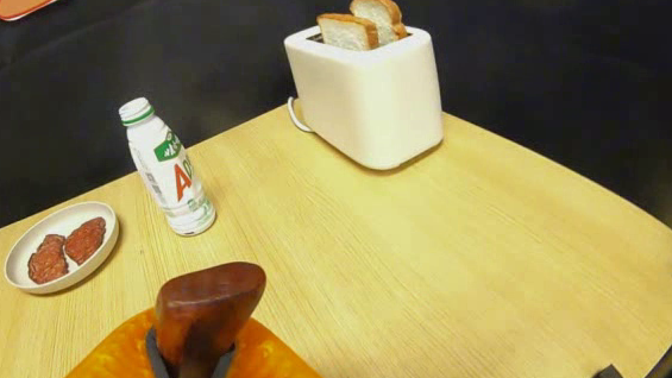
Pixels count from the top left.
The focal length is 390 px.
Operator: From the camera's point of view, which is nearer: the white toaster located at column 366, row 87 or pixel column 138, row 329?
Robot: pixel column 138, row 329
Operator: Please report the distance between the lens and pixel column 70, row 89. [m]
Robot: 0.533
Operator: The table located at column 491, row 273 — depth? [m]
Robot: 0.312
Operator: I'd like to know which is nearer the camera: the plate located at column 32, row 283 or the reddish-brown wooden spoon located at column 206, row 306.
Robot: reddish-brown wooden spoon
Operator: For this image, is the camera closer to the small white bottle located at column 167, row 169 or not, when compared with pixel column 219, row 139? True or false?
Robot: True.
